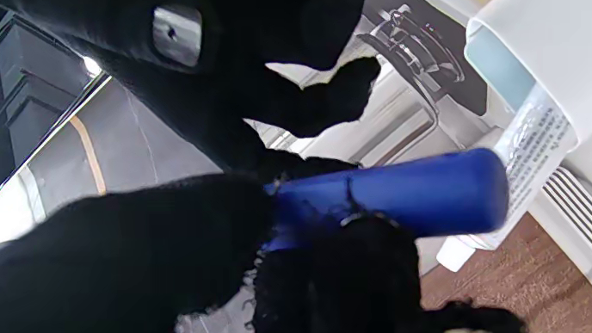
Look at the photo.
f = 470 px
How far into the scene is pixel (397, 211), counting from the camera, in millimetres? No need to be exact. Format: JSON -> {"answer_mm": 90}
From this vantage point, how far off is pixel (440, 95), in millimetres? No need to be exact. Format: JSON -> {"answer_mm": 686}
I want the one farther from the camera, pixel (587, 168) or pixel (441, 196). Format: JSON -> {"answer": "pixel (587, 168)"}
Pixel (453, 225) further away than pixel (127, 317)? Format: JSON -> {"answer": true}
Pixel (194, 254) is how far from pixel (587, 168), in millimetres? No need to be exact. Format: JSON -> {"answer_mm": 537}
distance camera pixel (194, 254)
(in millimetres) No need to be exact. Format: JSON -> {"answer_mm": 72}
